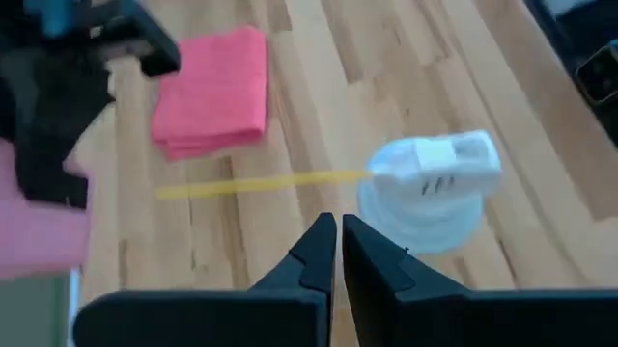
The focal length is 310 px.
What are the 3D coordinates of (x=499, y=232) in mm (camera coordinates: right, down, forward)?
(180, 53, 297)

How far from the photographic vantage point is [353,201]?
330 millimetres

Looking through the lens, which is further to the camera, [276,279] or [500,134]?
[500,134]

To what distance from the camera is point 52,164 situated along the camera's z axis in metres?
0.189

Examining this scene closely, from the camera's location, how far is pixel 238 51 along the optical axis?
1.321ft

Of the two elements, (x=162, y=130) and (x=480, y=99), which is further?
(x=162, y=130)

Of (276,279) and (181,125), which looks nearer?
(276,279)

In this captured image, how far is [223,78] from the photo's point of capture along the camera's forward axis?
0.393m

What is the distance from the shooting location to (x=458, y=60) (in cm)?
36.0

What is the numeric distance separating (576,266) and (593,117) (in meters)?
0.154

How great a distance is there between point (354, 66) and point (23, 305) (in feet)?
1.531

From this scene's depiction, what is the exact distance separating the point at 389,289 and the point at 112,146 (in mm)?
447

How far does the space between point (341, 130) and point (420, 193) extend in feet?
0.781

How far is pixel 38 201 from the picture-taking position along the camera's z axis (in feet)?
0.602

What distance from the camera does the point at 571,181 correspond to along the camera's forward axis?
0.300 meters

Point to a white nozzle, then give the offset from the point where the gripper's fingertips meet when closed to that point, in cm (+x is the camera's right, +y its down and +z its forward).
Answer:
(431, 178), offset (3.6, -1.8, 1.1)

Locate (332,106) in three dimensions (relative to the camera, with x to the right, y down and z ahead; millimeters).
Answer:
(25, -83, 370)

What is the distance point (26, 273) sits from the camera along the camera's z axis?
180 mm
